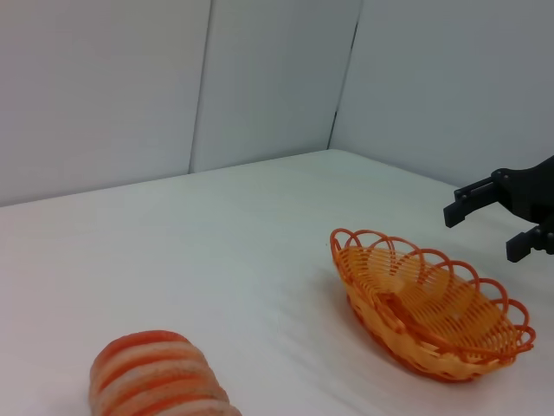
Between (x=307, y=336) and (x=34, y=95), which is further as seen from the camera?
(x=34, y=95)

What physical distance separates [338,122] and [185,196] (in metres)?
0.447

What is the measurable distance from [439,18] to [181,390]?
2.458ft

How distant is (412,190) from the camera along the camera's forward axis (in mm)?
790

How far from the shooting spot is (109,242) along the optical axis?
44.4 cm

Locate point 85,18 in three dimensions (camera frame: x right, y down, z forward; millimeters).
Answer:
(-161, -166, 460)

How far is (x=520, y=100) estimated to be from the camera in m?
0.778

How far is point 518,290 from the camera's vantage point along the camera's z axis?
20.29 inches

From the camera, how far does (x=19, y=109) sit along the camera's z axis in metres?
0.443

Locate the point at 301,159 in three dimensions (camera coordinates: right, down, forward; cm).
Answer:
(4.8, -8.2, 83.9)

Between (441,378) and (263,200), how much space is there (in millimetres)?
317

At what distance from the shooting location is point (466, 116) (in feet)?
2.705

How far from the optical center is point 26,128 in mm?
455

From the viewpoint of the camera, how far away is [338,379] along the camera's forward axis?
33.1cm

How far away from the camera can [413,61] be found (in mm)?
848

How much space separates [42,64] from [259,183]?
30.4cm

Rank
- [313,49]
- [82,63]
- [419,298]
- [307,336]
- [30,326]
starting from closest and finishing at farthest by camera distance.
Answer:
[30,326]
[307,336]
[419,298]
[82,63]
[313,49]

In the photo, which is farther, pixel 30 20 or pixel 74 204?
pixel 74 204

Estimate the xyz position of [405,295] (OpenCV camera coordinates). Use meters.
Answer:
(0.107, 0.068, 0.423)

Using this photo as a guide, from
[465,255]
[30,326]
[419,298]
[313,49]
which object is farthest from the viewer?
[313,49]

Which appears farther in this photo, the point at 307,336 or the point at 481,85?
the point at 481,85

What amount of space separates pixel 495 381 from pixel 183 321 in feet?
0.707

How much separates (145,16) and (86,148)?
139mm
